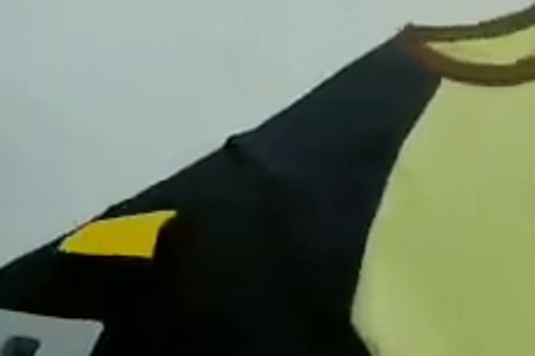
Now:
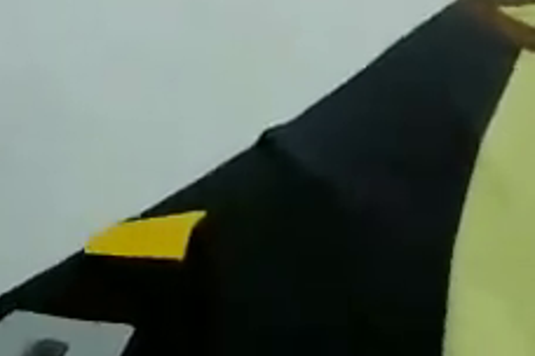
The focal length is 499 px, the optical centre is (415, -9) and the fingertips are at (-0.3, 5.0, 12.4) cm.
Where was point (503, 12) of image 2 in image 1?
[430, 47]
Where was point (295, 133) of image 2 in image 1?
[254, 141]
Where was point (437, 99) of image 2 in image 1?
[368, 118]
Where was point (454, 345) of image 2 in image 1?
[363, 308]
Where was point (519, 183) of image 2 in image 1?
[434, 190]
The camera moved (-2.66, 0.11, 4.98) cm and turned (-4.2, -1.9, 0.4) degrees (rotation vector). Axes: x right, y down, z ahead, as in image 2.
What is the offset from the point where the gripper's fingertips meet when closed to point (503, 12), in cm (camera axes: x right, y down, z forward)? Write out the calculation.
Same point in image 1: (430, 47)
Lens distortion: small
Without the rotation = (430, 47) rotated by (4.2, 1.9, -0.4) degrees = (447, 10)
Disparity in x = 447 - 503 = -56 px
Pixels from centre = 447 - 415 = 32 px
Depth = (focal length * move right - pixels from centre * move ahead) / disparity = (499 * (-2.66) - 32 * 4.98) / (-56) = (-1327.34 - 159.36) / (-56) = -1486.7 / (-56) = 26.5 cm
Right of the camera = (x - centre x) * depth / focal length = (503 - 415) * 26.5 / 499 = 4.7 cm
Down from the camera = (y - centre y) * depth / focal length = (12 - (-9)) * 26.5 / 499 = 1.1 cm
Offset = (right, down, depth) - fingertips = (4.7, 1.1, 26.5) - (-0.3, 5.0, 12.4) = (5.0, -3.9, 14.1) cm
Between the fingers? no
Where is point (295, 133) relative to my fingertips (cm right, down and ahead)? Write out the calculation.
Same point in image 1: (254, 141)
Lens distortion: too large to triangulate
Estimated depth ~ 20.8 cm
Right of the camera ~ -5.2 cm
Down from the camera ~ 6.2 cm
Offset = (right, down, depth) - fingertips = (-5.2, 6.2, 20.8) - (-0.3, 5.0, 12.4) = (-4.9, 1.2, 8.4) cm
Between the fingers? no
